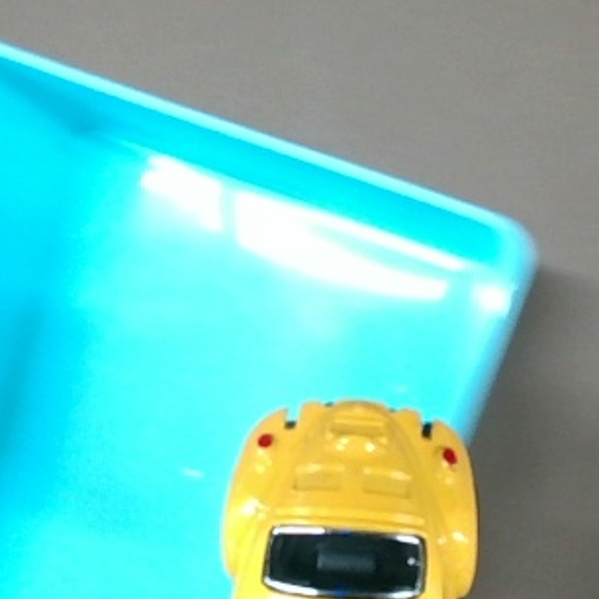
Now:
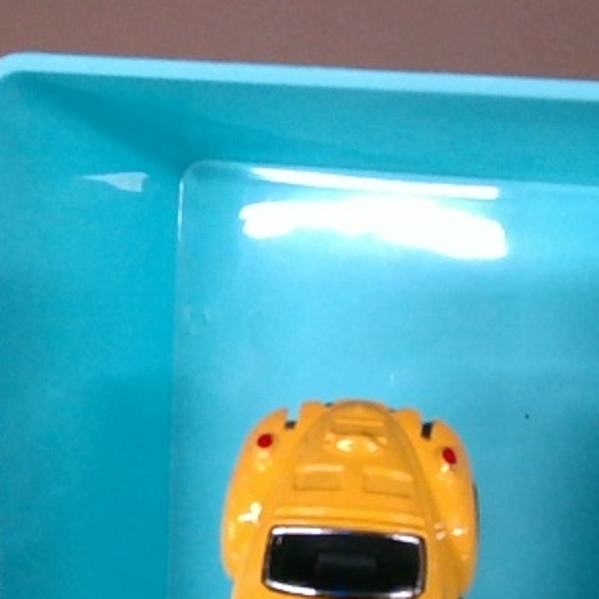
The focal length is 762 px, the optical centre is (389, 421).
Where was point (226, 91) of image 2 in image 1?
[86, 91]
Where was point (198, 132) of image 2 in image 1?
[89, 112]
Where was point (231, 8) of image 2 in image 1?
[149, 31]
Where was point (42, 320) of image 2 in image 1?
out of view
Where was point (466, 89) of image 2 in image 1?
[223, 128]
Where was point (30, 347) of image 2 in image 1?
out of view
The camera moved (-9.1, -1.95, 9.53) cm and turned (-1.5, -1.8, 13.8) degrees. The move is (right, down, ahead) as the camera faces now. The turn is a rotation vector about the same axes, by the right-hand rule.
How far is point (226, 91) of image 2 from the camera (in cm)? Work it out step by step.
In image 1: (86, 91)
Lens distortion: small
Corrected for the turn = (86, 91) rotated by (1.5, 1.8, -13.8) degrees = (38, 151)
Disparity in x = 38 − 226 = -188 px
Pixels from centre = 38 − 389 = -351 px
Depth = (focal length × move right − pixels from centre × move ahead) / disparity = (762 × (-9.1) − (-351) × 9.53) / (-188) = (-6934.2 − (-3345.03)) / (-188) = -3589.17 / (-188) = 19.1 cm
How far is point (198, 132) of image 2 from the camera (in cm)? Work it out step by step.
In image 1: (89, 112)
Lens distortion: small
Corrected for the turn = (89, 112) rotated by (1.5, 1.8, -13.8) degrees = (47, 171)
Disparity in x = 47 − 198 = -151 px
Pixels from centre = 47 − 389 = -342 px
Depth = (focal length × move right − pixels from centre × move ahead) / disparity = (762 × (-9.1) − (-342) × 9.53) / (-151) = (-6934.2 − (-3259.26)) / (-151) = -3674.94 / (-151) = 24.3 cm
